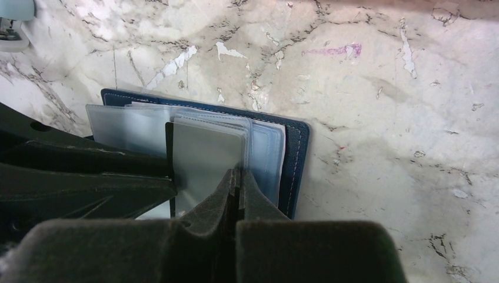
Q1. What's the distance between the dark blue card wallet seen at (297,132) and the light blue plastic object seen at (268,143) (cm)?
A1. 1.8 cm

